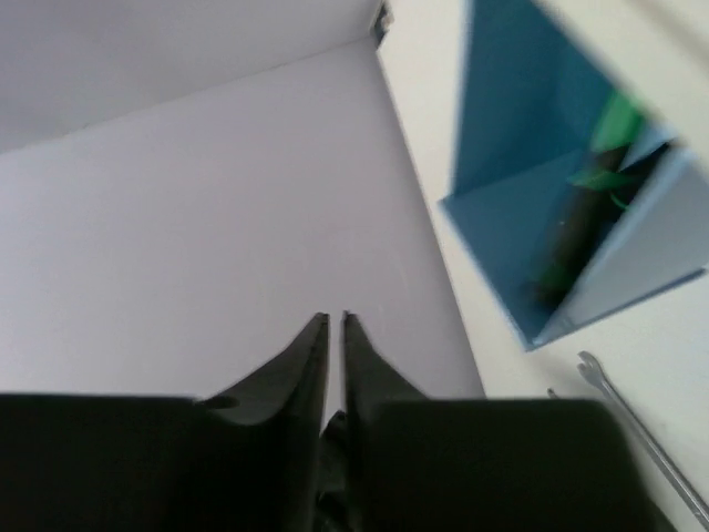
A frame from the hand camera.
[INFO] viewer distance to the spot at (587, 136): 185 millimetres.
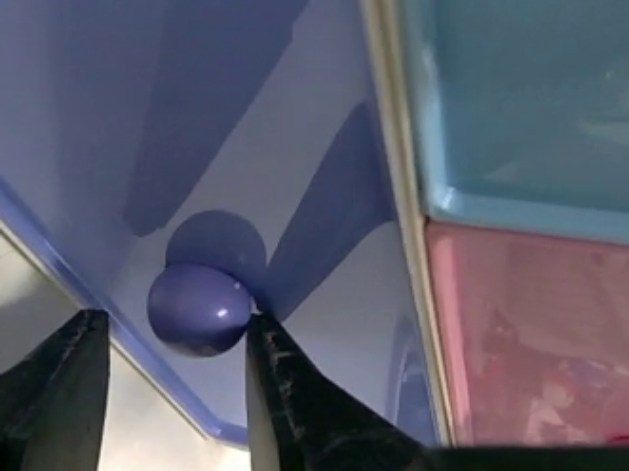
[INFO] viewer distance to the spot at (626, 382): 129 millimetres.
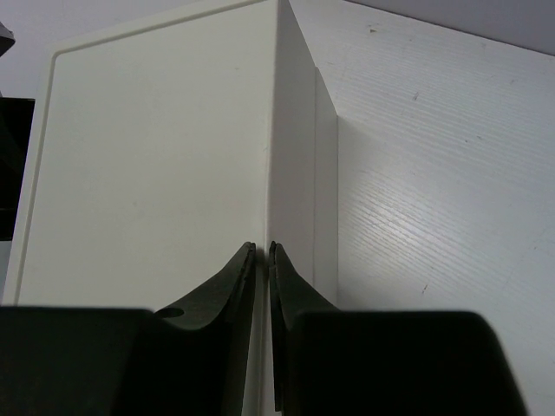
[INFO] viewer distance to the spot at (37, 143): 204 millimetres.
